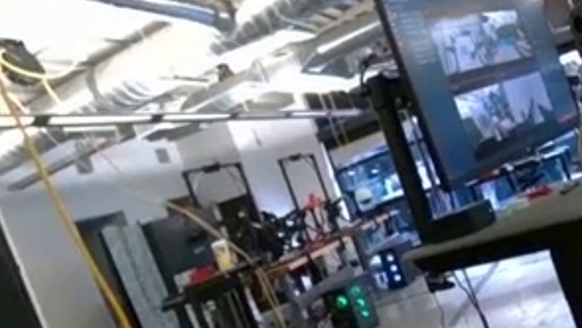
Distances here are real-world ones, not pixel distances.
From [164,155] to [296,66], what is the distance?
135.7cm

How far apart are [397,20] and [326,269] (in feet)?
12.99

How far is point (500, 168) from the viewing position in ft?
4.25

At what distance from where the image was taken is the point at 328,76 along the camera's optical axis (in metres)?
5.78

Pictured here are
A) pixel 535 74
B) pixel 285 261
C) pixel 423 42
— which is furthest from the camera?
pixel 285 261

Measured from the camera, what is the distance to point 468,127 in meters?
1.26

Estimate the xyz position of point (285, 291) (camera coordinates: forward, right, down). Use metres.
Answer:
(4.696, -0.036, 0.941)

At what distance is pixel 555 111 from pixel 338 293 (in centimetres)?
342.3

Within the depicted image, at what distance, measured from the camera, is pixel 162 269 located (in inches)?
194.06

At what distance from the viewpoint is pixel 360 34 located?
5632 mm

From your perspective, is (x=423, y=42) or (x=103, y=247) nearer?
(x=423, y=42)

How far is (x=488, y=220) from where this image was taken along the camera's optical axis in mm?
1280

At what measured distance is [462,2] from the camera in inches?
55.30

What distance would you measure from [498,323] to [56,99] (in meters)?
3.71

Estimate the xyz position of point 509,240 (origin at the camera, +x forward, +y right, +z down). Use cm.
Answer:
(118.1, 42.1, 14.4)

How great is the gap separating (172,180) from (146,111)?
1.987ft

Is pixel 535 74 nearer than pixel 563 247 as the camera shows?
No

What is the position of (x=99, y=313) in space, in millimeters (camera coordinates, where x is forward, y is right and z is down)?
(5468, -1579, 1253)

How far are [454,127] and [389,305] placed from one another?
13.111 feet

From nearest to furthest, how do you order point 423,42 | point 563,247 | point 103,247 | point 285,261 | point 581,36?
point 581,36, point 563,247, point 423,42, point 285,261, point 103,247

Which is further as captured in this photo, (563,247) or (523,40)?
(523,40)

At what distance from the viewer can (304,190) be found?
18.217 feet

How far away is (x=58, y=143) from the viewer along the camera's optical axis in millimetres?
5508
